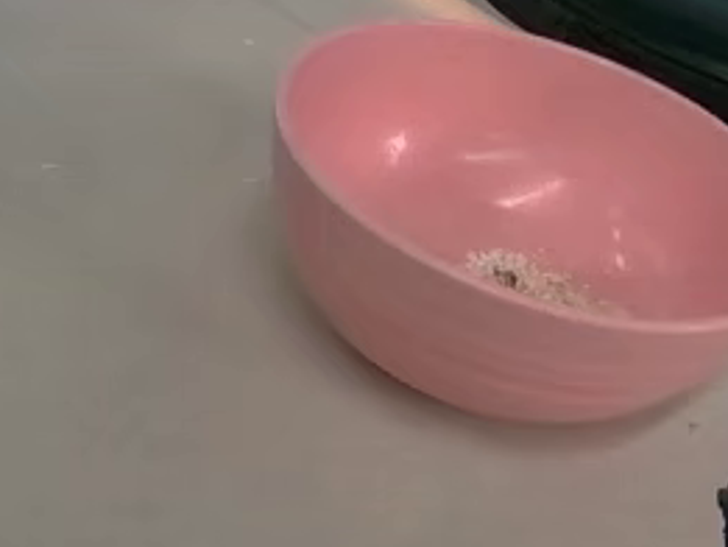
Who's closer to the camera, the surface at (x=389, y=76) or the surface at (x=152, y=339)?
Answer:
The surface at (x=152, y=339).
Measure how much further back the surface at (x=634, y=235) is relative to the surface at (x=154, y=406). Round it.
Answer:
Roughly 7 centimetres.
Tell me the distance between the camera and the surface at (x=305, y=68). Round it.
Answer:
Roughly 29 centimetres.
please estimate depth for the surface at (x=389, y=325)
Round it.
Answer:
Roughly 26 centimetres.
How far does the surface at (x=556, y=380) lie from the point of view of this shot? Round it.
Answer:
Roughly 25 centimetres.
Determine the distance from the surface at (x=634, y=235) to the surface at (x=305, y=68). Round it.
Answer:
Roughly 10 centimetres.
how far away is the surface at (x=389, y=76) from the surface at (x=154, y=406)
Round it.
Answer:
Roughly 12 centimetres.
